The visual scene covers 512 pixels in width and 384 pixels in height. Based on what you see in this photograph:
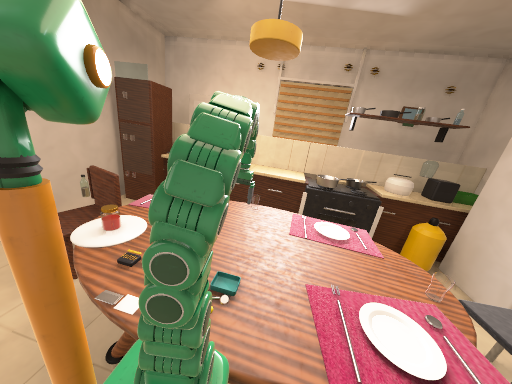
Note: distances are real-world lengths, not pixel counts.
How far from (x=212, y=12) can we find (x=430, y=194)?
423.8cm

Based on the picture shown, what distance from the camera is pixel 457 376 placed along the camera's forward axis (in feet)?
2.192

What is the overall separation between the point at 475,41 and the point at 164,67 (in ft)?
17.221

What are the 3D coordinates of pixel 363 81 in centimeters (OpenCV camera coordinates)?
(194.5, -200.0, 329.5)

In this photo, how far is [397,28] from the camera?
2.506m

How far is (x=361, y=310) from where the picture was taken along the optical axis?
0.859 metres

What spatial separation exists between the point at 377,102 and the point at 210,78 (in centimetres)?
329.9

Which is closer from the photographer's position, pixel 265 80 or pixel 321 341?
pixel 321 341

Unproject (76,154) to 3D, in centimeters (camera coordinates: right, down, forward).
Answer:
(-259.2, -54.2, 262.9)

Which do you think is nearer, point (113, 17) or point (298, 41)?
point (298, 41)

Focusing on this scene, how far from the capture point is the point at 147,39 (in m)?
3.389

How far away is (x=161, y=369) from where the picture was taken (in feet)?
1.194

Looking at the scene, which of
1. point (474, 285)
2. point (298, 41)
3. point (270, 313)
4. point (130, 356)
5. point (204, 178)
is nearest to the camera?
point (204, 178)

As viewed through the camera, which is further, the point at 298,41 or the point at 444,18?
the point at 444,18

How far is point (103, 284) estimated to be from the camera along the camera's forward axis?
0.832 m

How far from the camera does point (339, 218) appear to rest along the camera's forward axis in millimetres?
2719

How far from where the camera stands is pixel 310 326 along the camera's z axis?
779 mm

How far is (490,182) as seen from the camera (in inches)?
84.70

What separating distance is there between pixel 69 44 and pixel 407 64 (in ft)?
14.769

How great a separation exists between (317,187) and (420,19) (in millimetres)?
2422

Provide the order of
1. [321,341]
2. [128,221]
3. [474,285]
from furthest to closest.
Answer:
1. [474,285]
2. [128,221]
3. [321,341]

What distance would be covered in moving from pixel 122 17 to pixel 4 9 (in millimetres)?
4224

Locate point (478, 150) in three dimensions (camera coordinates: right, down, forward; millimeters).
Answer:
(3686, -687, 3016)
